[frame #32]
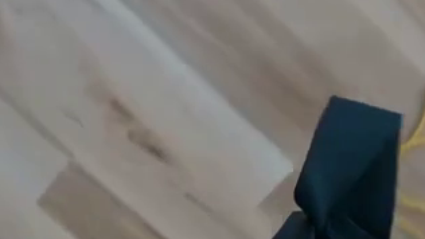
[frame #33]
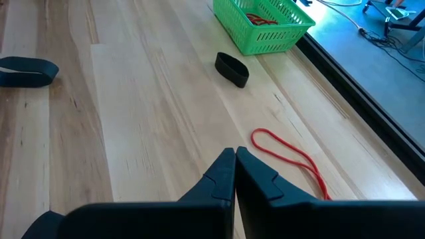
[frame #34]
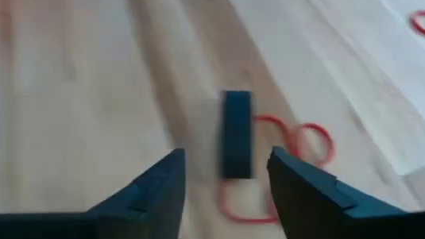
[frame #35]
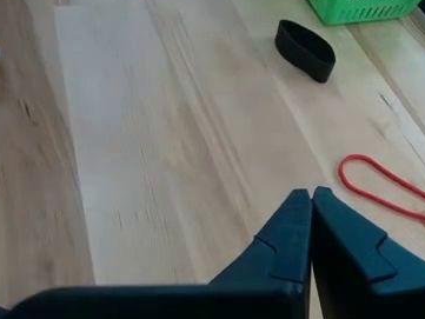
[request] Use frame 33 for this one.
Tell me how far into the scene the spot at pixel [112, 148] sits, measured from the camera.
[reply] about 200 millimeters
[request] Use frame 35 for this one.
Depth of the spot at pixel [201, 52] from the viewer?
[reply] about 279 millimeters
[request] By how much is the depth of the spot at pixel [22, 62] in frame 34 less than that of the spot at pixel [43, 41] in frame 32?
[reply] 94 millimeters
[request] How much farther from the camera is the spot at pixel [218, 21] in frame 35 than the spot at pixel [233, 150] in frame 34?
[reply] 148 millimeters
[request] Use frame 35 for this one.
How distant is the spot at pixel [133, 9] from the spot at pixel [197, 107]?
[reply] about 108 millimeters
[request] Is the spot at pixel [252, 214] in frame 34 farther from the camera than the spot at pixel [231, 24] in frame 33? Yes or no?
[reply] no
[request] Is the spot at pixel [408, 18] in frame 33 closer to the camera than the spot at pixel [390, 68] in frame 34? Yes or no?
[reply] no
